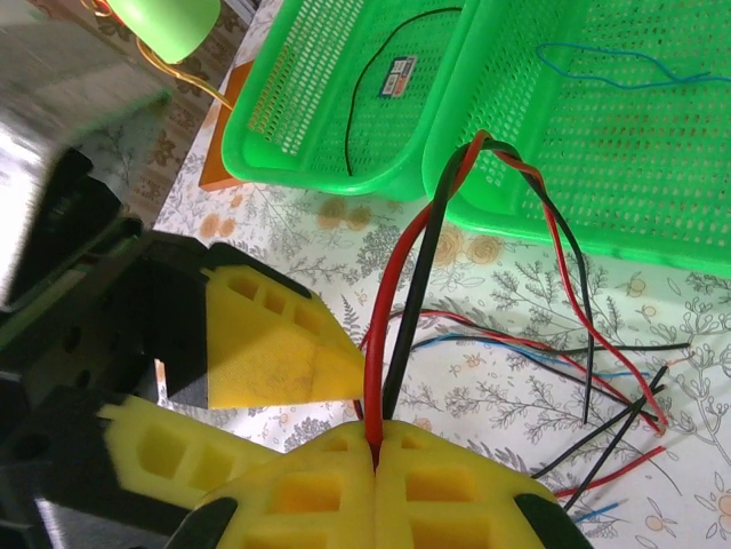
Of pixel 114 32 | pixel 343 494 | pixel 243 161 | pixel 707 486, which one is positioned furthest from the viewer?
pixel 114 32

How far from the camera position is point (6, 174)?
0.071 m

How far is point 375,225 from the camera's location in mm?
463

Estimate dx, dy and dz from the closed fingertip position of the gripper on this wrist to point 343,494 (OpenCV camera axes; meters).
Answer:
(-0.005, -0.004, -0.029)

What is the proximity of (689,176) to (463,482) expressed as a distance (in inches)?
13.54

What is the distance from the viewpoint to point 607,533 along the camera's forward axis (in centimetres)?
27.8

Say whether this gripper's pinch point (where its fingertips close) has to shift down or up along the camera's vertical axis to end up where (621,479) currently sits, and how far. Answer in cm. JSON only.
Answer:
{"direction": "down", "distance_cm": 9.6}

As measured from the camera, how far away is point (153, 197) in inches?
30.41

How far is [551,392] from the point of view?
32.2cm

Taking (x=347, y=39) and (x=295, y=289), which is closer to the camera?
(x=295, y=289)

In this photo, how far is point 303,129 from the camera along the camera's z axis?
0.546 metres

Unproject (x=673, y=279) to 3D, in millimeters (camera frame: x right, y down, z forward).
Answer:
(210, 4, 304)

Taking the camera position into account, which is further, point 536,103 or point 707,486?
point 536,103

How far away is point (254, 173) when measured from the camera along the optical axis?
17.38 inches

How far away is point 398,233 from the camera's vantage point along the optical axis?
44.3 cm

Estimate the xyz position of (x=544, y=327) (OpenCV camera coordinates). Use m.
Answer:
(0.134, 0.041, 0.340)

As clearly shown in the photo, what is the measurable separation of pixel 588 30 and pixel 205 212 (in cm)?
51.4

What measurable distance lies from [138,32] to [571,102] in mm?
401

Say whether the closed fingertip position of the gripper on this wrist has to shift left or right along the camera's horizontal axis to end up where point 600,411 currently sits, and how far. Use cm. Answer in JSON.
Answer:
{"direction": "right", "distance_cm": 15.7}

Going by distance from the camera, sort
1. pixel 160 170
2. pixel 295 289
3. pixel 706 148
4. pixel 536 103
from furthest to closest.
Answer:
pixel 160 170 → pixel 536 103 → pixel 706 148 → pixel 295 289

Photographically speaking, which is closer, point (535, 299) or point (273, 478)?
point (273, 478)

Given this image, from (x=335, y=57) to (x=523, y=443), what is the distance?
1.600ft

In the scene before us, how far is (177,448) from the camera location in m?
0.098

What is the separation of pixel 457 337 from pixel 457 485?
1.010 ft

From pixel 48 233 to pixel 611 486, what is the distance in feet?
1.080

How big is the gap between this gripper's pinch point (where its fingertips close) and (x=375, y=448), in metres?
0.016

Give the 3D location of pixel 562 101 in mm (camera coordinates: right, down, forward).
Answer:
(171, -152, 391)
